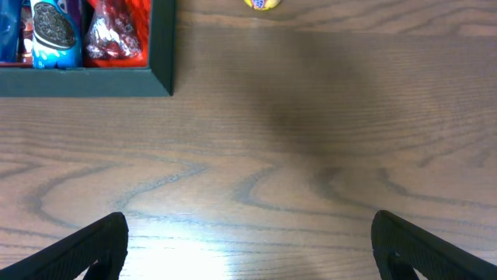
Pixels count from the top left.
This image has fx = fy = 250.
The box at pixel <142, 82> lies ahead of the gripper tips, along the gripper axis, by 18.8 cm.
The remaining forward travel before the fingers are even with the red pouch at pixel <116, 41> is 22.1 cm.
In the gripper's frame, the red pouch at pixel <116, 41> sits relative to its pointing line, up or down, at 5.4 cm up.
